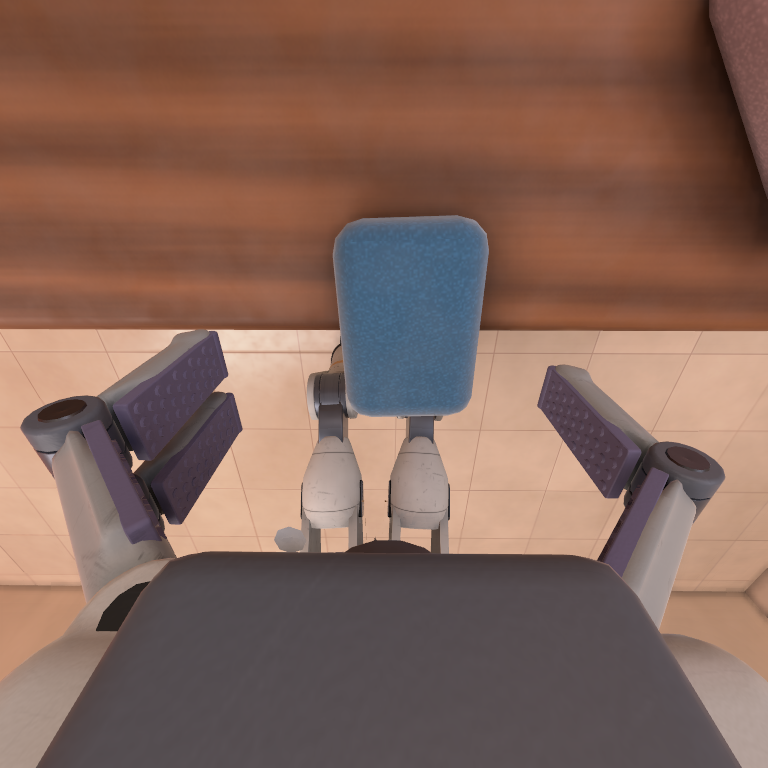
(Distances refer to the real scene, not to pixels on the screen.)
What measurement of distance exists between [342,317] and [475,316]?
0.079 metres

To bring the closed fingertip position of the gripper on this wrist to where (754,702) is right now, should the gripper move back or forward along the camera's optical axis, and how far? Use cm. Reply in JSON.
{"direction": "back", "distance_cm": 10.1}

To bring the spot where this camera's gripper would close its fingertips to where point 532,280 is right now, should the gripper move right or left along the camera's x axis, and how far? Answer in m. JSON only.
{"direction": "right", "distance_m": 0.099}

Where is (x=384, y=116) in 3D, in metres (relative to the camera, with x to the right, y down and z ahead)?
(0.000, -0.146, 0.186)

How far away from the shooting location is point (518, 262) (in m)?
0.224

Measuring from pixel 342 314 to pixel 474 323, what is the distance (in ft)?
0.260

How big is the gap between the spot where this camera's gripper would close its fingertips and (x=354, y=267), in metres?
0.083

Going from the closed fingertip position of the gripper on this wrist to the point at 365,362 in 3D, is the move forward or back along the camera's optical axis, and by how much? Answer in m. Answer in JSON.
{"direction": "forward", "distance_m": 0.080}

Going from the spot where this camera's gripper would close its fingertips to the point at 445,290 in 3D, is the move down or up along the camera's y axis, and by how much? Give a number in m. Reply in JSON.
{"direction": "up", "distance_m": 0.052}

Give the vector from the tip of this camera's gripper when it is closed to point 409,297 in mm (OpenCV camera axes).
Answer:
(13, -49, 59)

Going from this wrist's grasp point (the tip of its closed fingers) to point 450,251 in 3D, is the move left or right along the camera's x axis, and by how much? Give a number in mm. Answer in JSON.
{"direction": "right", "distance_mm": 34}

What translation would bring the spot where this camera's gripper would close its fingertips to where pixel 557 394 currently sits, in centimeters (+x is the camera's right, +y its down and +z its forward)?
(6.0, 0.4, -1.2)

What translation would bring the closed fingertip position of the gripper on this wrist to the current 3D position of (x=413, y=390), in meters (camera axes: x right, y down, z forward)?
(0.018, 0.004, 0.090)

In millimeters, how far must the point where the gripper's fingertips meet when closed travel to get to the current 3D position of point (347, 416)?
532

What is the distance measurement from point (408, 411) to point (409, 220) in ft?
0.387

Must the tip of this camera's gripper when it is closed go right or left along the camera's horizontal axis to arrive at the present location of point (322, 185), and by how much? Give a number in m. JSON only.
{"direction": "left", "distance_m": 0.038}

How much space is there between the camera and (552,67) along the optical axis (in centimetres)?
17.6

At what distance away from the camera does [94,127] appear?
19.0cm

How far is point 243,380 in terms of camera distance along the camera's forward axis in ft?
3.624

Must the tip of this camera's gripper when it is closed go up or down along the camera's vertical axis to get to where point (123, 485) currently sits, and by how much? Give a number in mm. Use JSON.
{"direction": "down", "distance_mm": 18}
